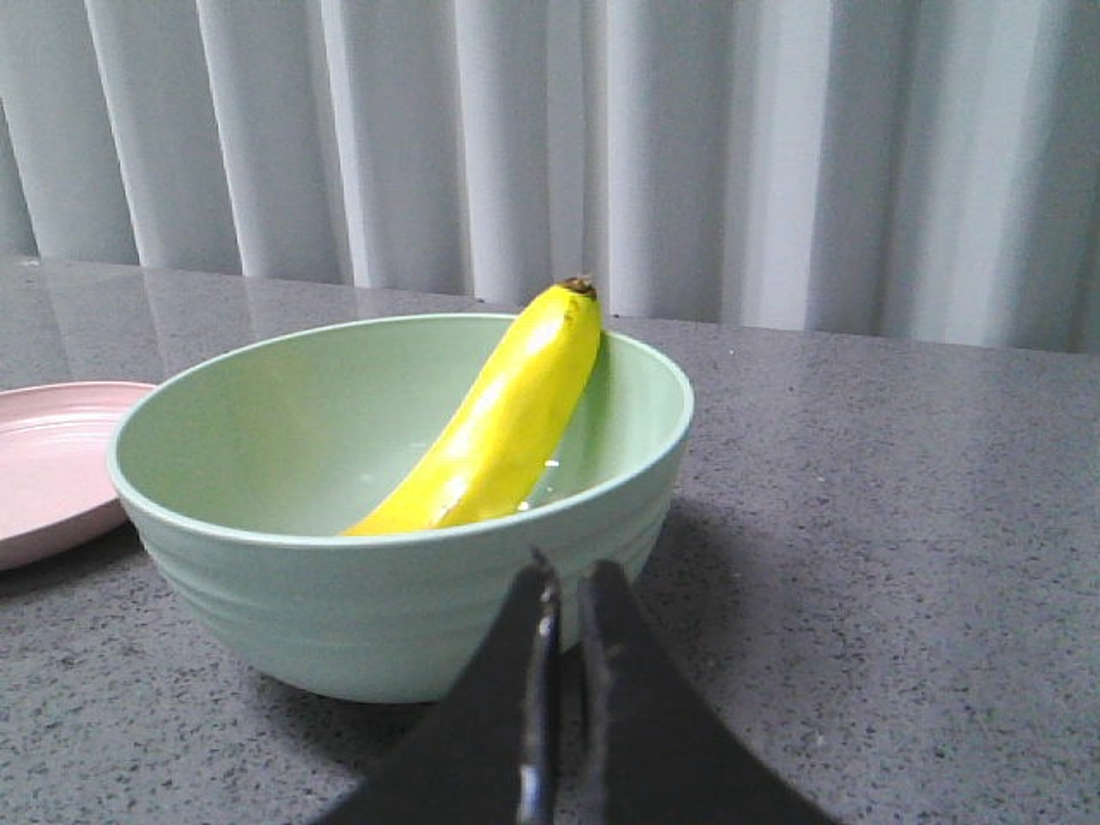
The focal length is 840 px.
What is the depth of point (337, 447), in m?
0.376
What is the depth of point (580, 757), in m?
0.097
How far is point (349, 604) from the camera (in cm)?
21.8
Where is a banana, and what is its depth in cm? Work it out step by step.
Pixel: (483, 464)
Opposite edges: (461, 404), (541, 468)
Apparent size = √((541 - 461)² + (468 - 404)²) = 102 px
Real size ≈ 4.2 cm
Depth = focal length × real size / apparent size = 840 × 4.2 / 102 = 34.6 cm
